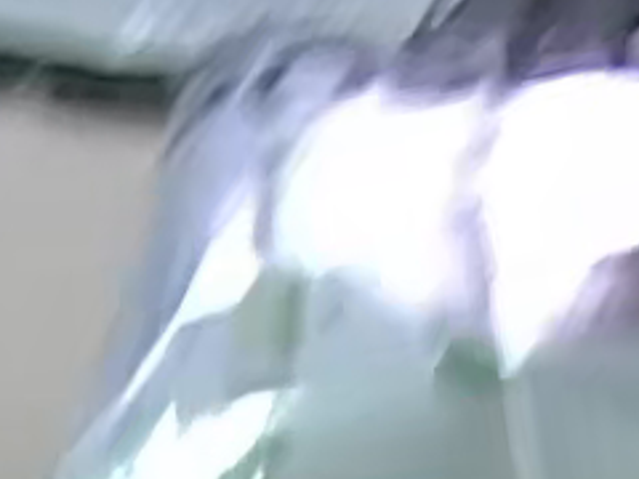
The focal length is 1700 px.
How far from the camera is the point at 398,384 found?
0.428m

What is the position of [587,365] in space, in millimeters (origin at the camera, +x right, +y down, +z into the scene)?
(65, 31, 423)

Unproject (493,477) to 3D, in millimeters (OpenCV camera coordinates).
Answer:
(42, 58, 416)

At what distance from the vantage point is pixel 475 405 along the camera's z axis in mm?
420

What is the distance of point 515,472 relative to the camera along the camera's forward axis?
415 millimetres

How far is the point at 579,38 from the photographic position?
88.7 cm

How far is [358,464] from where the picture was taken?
419 mm

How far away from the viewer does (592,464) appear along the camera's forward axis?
414 mm

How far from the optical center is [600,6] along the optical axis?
2.974ft

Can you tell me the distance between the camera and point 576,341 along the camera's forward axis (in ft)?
1.408

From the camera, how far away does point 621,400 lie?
0.416 m

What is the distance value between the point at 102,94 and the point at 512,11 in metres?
0.215

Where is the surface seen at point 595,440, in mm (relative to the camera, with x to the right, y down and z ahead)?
(66, 49, 414)
